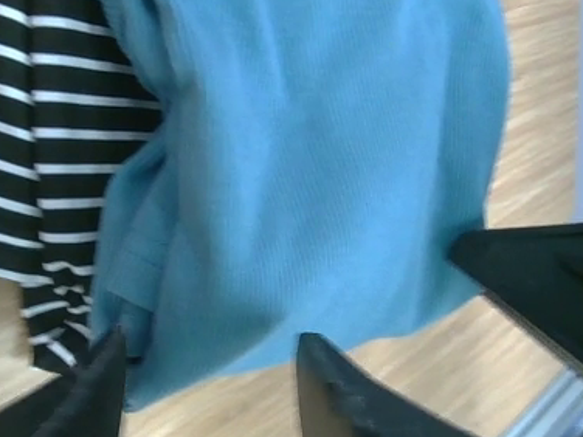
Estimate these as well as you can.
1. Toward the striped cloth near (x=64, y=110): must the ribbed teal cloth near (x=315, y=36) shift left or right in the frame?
Left.
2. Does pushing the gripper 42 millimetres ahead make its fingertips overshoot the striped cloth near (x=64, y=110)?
No.
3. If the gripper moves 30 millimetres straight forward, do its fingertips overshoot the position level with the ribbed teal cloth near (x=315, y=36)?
No.
